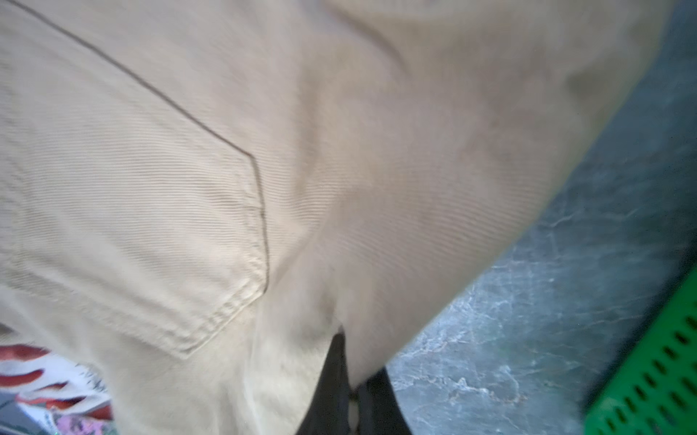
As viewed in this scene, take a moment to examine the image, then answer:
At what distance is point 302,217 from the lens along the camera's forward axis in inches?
4.22

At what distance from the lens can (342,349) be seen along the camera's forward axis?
8.2 centimetres

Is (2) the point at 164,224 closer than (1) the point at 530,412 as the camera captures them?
Yes

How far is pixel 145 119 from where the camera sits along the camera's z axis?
0.350 feet

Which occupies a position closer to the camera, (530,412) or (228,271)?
(228,271)

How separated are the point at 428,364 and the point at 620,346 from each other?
92mm

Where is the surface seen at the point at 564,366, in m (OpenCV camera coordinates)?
(0.114, 0.075, 0.128)

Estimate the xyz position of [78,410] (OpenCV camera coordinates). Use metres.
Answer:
(-0.233, 0.159, 0.211)

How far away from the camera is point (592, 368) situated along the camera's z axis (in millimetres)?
126

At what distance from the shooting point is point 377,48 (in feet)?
0.297

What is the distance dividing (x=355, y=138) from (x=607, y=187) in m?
0.107

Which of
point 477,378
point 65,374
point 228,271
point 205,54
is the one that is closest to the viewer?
point 205,54

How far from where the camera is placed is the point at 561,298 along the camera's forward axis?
0.388ft

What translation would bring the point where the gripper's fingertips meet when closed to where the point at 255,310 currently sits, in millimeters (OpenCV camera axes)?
(-45, -8, 22)

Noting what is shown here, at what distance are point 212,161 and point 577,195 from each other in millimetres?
159

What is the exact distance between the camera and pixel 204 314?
0.129 meters

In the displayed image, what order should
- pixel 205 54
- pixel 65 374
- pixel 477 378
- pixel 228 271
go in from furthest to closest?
pixel 65 374 > pixel 477 378 > pixel 228 271 > pixel 205 54

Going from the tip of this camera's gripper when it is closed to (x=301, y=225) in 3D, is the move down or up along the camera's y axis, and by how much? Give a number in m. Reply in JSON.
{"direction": "up", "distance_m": 0.046}

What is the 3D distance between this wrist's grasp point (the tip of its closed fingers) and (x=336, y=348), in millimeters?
15

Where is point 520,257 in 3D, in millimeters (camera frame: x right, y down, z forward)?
(82, 19, 115)

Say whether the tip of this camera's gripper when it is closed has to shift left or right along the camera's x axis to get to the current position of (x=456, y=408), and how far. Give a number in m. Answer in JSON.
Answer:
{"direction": "right", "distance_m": 0.065}

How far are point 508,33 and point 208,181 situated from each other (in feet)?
0.428

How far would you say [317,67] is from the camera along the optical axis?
9.5cm

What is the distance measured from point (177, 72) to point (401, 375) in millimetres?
183

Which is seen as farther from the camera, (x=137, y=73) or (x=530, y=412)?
(x=530, y=412)

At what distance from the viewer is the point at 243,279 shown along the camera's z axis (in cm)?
11.7

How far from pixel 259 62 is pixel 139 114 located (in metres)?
0.059
